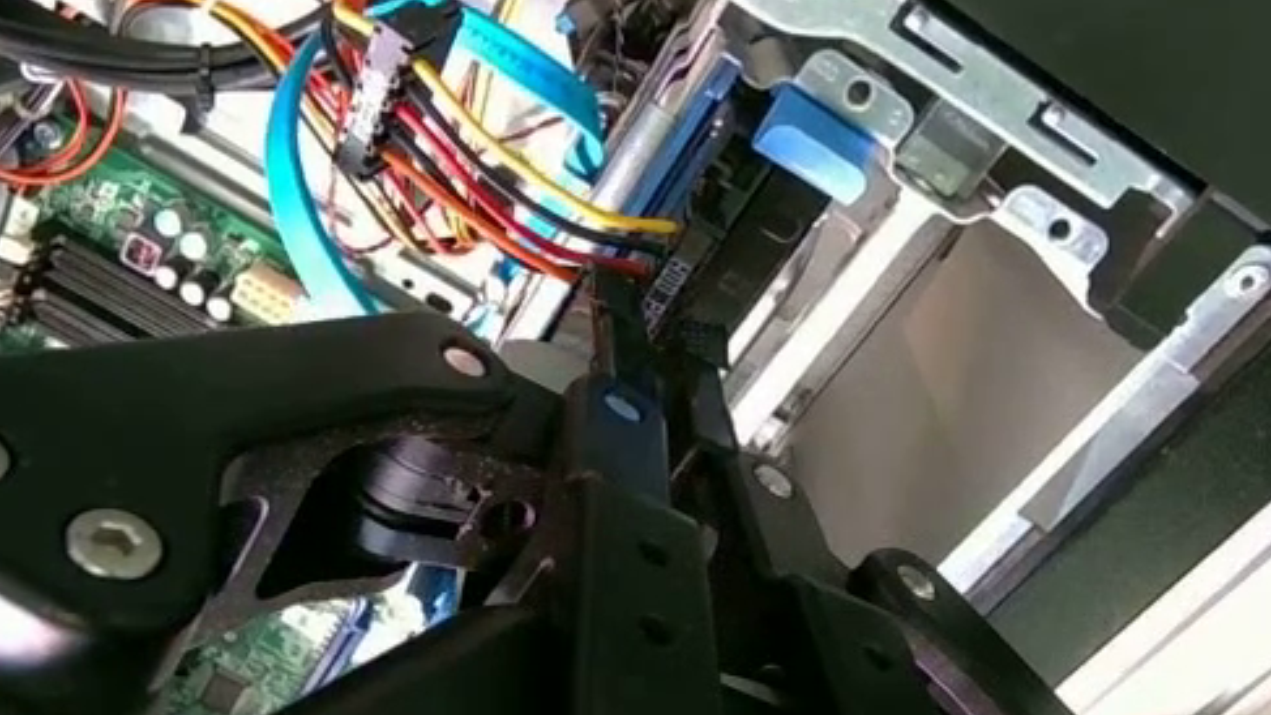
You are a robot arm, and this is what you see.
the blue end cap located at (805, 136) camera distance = 15cm
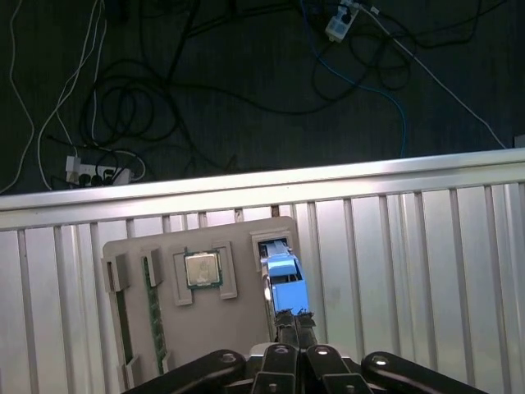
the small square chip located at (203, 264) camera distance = 33cm
